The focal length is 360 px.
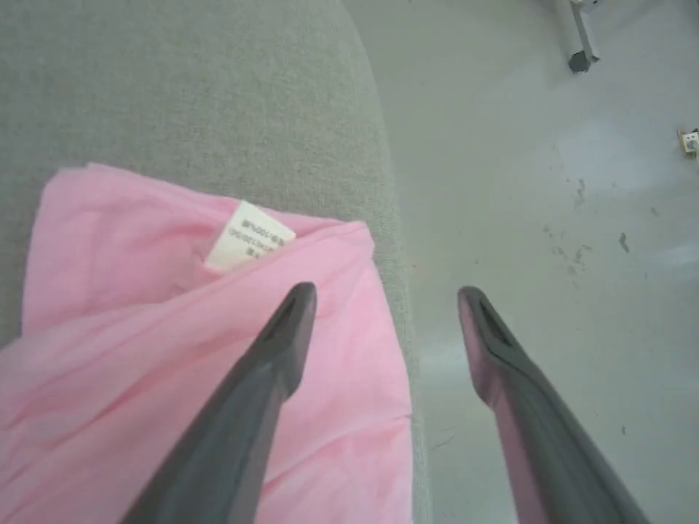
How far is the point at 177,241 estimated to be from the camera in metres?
0.157

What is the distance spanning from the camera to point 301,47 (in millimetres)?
217

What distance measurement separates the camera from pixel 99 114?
5.94 inches

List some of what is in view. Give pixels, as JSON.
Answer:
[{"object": "grey floor", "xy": [563, 181]}]

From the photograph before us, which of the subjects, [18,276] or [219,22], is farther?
[219,22]

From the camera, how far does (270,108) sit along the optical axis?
0.190 metres

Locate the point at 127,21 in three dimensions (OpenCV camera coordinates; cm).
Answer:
(-10.1, -11.0, 16.5)

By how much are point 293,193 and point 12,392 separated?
12.9 centimetres

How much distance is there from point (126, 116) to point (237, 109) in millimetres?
48

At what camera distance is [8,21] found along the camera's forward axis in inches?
5.62

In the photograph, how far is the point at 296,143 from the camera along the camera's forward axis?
19.3cm

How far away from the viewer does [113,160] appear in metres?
0.149

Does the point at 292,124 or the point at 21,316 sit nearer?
the point at 21,316

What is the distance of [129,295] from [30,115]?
3.06 inches

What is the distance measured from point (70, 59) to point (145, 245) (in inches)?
3.28

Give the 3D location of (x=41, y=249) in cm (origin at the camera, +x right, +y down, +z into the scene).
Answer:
(-10.9, -0.4, 13.2)

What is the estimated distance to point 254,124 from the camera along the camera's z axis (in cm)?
18.3

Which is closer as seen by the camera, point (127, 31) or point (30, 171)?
point (30, 171)
